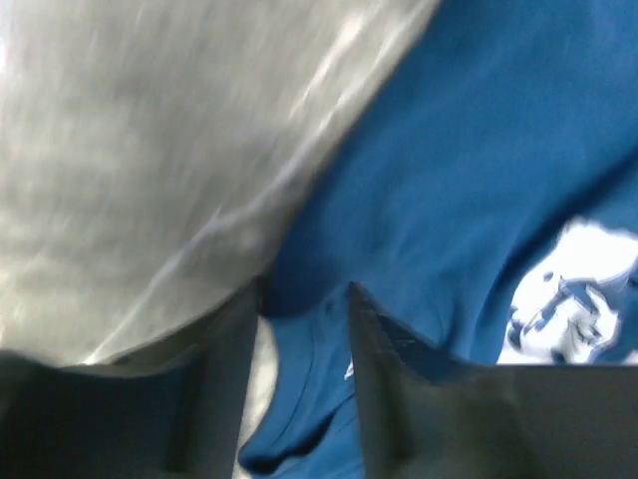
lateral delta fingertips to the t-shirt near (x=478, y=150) Should be 3 inches right.
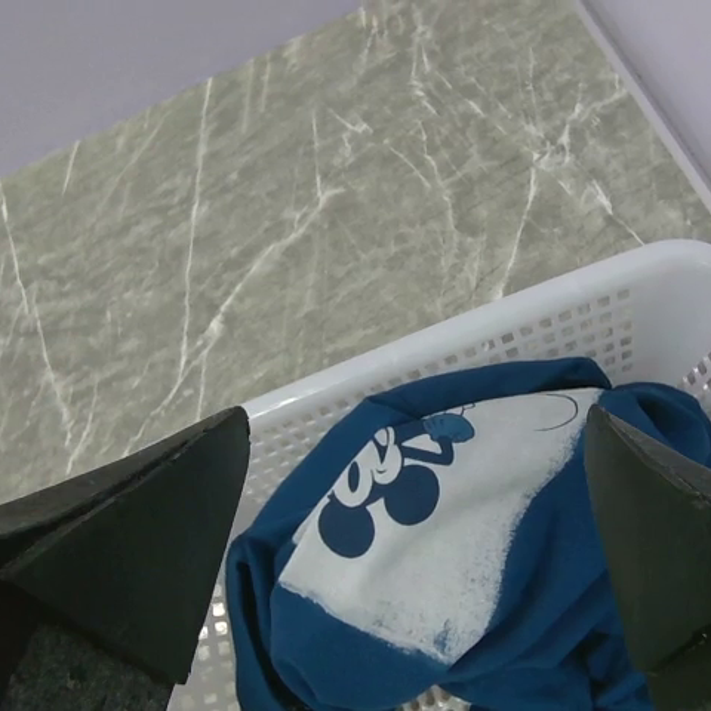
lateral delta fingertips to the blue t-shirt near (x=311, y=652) Should be 2 inches left.
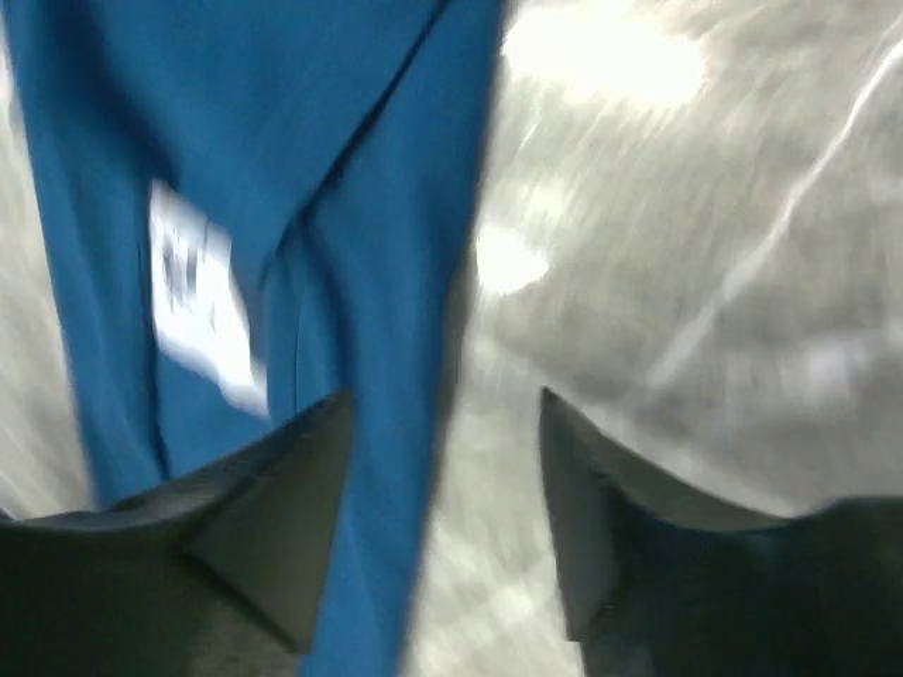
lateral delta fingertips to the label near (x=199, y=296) Should be 4 inches left.
